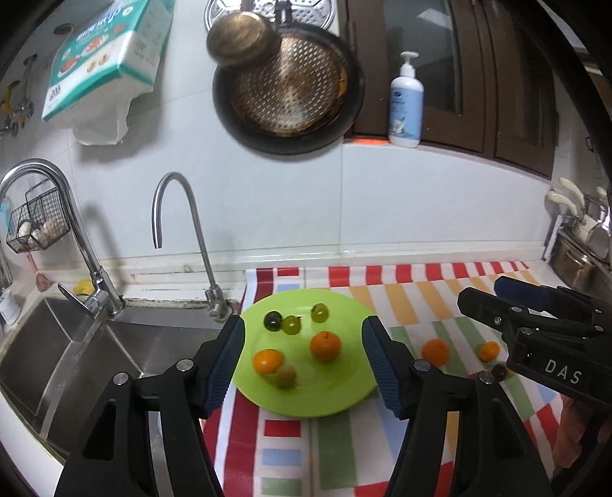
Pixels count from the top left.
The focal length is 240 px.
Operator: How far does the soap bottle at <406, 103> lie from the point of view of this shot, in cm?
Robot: Looks like 30.5 cm.
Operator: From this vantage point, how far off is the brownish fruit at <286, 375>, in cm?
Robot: Maybe 25.0 cm.
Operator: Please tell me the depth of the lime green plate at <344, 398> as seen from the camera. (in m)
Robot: The lime green plate at <344, 398> sits about 0.230 m away.
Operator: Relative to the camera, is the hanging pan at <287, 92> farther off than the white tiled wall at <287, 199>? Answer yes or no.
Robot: no
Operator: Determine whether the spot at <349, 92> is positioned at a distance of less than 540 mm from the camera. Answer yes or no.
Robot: yes
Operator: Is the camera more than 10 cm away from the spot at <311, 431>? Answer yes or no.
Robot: yes
